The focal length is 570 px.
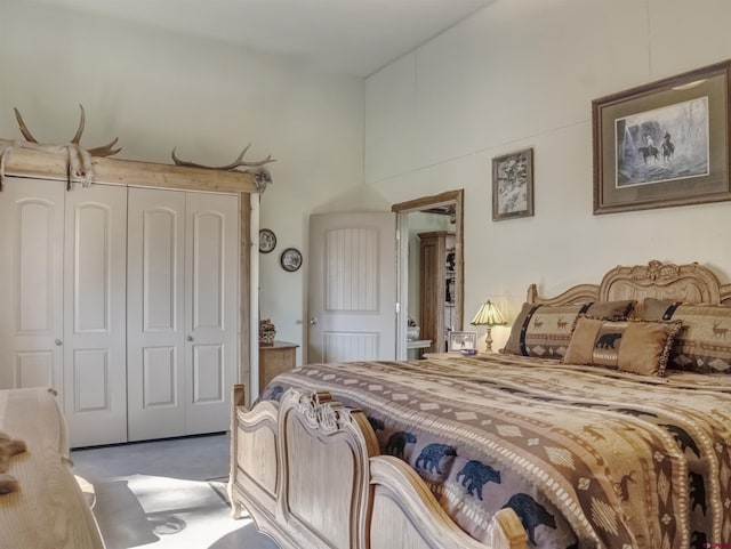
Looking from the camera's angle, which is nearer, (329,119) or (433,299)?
(329,119)

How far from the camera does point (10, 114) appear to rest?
4.45m

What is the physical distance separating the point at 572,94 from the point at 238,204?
8.87ft

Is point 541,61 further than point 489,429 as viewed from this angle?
Yes

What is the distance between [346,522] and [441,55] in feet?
13.9

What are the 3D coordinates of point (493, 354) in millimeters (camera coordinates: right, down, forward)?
(784, 488, 3494)

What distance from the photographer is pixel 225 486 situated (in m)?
3.35

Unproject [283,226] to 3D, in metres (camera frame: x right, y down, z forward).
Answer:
(-0.80, -0.47, 5.62)

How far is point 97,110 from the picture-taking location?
4754 millimetres

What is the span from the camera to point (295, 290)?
5.68m

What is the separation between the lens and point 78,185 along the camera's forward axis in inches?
165

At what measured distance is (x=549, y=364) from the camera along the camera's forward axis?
9.72ft

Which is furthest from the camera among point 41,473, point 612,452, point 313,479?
point 313,479

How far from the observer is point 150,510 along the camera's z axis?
3.00 m

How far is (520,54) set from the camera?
4246 millimetres

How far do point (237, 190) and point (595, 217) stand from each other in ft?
9.12

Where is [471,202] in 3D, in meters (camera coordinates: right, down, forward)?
(0.86, -0.59, 4.68)

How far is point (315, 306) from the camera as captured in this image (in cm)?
570

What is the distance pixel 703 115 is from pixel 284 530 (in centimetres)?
296

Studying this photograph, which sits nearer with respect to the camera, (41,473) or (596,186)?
(41,473)

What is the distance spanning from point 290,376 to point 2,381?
2.42m

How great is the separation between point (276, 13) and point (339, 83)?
4.33 ft

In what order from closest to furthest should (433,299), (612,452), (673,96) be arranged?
1. (612,452)
2. (673,96)
3. (433,299)
